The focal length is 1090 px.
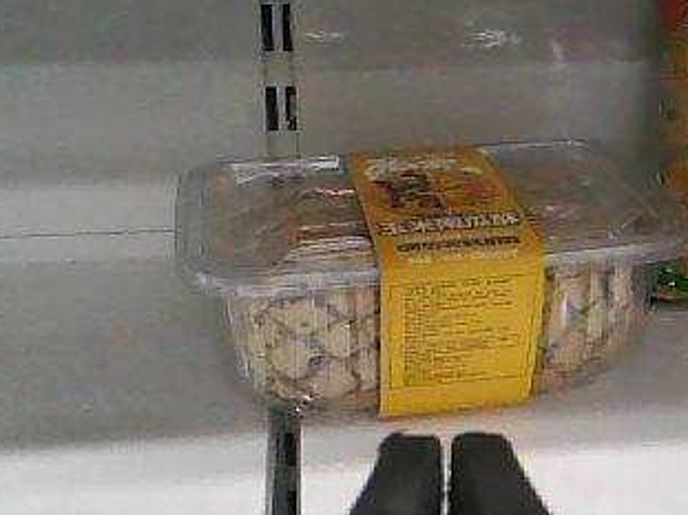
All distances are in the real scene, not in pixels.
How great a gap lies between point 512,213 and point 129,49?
0.876 ft

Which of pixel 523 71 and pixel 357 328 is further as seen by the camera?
pixel 523 71

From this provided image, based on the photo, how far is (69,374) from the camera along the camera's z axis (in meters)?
0.573

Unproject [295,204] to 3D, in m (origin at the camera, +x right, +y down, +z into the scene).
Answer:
(-0.023, -0.026, 0.530)

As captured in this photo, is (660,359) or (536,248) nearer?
(536,248)

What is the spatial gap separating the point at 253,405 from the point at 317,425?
4.0 centimetres

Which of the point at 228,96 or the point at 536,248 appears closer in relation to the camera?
the point at 536,248

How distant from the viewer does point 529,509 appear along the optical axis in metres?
0.097

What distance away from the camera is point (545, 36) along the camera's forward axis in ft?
2.078

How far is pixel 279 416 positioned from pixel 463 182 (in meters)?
0.145

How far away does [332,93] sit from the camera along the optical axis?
0.648m

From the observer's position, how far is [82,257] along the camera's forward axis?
69.8 cm

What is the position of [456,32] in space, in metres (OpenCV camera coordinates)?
(0.066, -0.133, 0.632)

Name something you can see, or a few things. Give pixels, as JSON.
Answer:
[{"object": "clear snack box", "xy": [436, 275]}]

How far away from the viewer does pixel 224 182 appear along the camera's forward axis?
56.9 centimetres

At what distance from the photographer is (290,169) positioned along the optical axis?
575 mm

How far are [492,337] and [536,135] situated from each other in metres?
0.215

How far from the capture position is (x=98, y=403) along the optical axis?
0.547m
